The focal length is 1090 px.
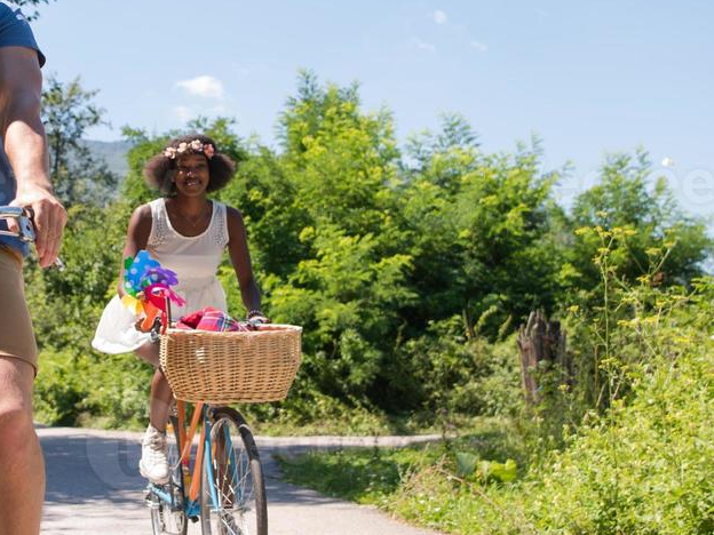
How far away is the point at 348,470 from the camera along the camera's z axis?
381 inches

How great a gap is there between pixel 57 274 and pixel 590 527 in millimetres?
25381

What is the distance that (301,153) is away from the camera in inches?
822

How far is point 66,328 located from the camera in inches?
1000

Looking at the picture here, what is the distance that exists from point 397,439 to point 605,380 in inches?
288

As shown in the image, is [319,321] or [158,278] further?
[319,321]

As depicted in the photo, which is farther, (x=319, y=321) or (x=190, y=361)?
(x=319, y=321)

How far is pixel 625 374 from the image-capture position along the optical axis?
728 centimetres

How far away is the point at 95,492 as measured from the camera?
9.33 metres

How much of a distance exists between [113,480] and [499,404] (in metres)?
5.03

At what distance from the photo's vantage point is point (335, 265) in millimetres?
17686

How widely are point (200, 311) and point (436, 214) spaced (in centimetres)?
1446

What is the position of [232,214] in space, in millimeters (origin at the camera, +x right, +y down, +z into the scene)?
(-708, -303, 6164)

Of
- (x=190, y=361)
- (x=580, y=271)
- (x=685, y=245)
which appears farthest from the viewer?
(x=685, y=245)

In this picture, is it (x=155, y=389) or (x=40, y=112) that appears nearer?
(x=40, y=112)

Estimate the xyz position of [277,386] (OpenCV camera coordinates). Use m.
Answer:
(-0.37, 0.55, 5.07)

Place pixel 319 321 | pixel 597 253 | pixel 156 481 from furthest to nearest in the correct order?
1. pixel 319 321
2. pixel 597 253
3. pixel 156 481

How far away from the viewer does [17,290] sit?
2.99 metres

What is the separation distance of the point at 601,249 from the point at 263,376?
3.30 meters

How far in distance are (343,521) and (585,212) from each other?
92.0ft

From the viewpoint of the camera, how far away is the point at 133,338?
18.6 feet

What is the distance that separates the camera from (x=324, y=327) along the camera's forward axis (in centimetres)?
1731

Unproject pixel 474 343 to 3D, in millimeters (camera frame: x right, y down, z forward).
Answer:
(1457, 958, 14290)
